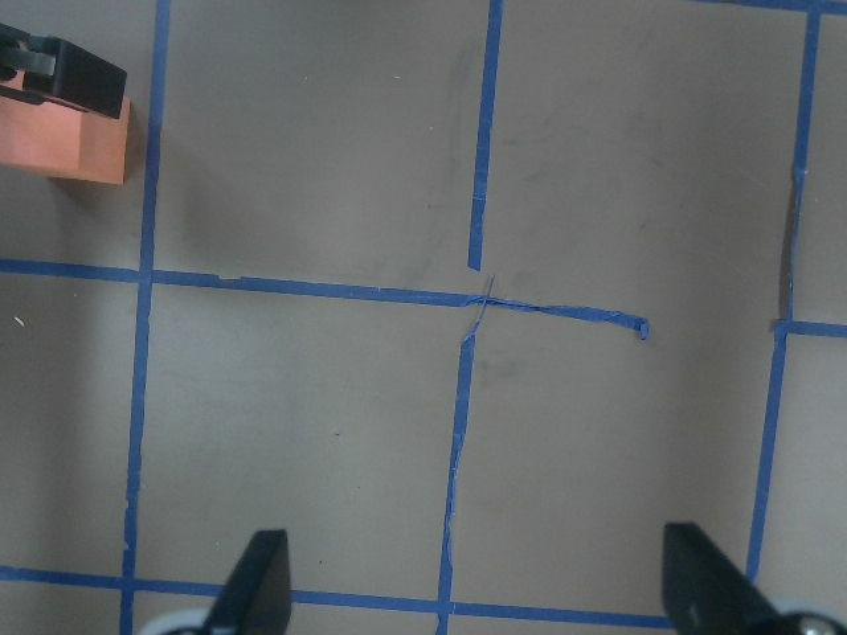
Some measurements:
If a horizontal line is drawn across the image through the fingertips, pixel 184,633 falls below it.
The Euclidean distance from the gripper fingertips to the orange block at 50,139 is 39 cm.
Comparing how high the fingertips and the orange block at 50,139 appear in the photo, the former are lower.
